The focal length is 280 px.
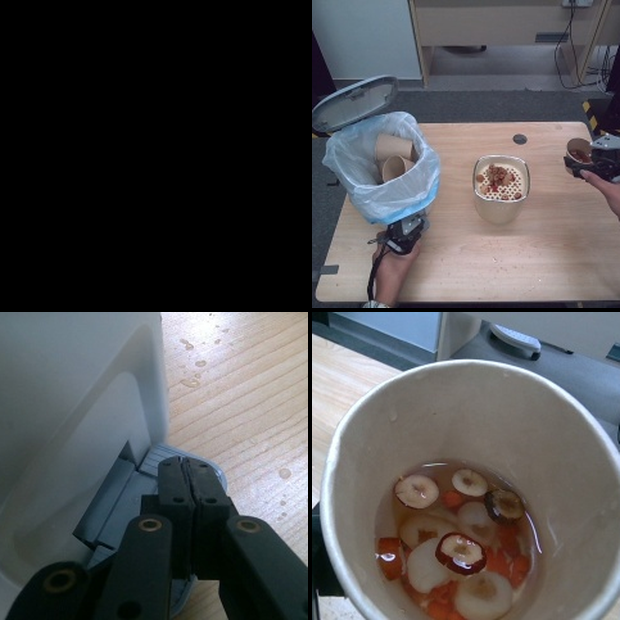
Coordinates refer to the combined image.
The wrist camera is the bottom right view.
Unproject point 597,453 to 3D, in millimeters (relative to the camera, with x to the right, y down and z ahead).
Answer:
(36, -3, 82)

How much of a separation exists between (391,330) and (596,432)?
5.839 feet

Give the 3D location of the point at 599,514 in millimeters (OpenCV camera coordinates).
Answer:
(36, 13, 81)

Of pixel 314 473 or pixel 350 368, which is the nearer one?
pixel 314 473

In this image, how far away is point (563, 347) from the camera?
4.332ft

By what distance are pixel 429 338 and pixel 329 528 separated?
165.9 centimetres

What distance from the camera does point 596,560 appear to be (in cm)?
7.4

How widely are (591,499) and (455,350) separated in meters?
1.82

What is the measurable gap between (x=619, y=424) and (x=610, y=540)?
1.70m

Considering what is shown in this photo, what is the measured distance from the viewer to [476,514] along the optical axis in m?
0.12

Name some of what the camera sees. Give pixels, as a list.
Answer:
- cup (479,486)

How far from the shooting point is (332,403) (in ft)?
1.20

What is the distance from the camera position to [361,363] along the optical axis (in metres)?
0.44

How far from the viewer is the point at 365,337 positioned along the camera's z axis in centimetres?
167.9

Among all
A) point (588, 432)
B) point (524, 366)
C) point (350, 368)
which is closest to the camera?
point (588, 432)

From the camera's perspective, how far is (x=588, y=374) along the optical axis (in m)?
1.90

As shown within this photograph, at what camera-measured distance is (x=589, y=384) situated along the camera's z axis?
71.19 inches

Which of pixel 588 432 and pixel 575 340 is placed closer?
pixel 588 432
